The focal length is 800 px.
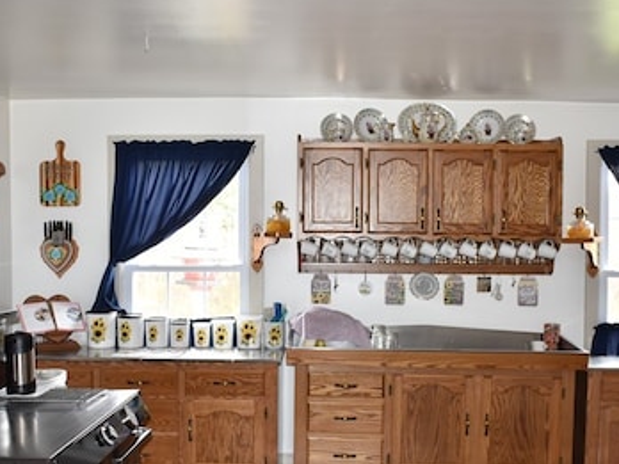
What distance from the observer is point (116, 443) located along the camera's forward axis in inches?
116

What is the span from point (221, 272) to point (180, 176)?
70cm

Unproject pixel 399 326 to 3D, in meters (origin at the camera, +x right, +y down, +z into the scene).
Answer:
(0.60, 0.63, 5.33)

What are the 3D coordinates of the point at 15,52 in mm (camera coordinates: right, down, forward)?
(-1465, -891, 4034)

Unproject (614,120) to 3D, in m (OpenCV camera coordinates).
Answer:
(2.02, -0.74, 5.39)

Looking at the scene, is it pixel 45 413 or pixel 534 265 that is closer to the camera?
pixel 45 413

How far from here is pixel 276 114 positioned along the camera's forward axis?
17.6 ft

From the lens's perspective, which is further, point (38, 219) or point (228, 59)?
point (38, 219)

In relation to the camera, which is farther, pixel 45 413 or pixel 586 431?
pixel 586 431

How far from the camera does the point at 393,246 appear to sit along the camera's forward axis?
5.19m

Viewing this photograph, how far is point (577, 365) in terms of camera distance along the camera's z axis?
4.70m

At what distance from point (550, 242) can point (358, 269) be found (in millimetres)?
1241

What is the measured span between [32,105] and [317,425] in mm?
2831

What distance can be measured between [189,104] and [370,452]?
99.9 inches

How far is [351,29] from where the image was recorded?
354cm

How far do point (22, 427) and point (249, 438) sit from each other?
2046 mm

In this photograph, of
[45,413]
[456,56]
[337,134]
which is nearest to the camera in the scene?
[45,413]

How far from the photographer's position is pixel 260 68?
4365mm

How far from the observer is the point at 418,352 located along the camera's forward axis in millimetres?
4677

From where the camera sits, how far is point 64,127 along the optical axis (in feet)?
17.7

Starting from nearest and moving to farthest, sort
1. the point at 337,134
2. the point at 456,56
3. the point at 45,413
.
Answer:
the point at 45,413 < the point at 456,56 < the point at 337,134

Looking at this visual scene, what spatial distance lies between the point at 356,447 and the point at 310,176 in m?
1.67

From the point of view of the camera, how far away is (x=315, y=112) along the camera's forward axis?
5.35 m
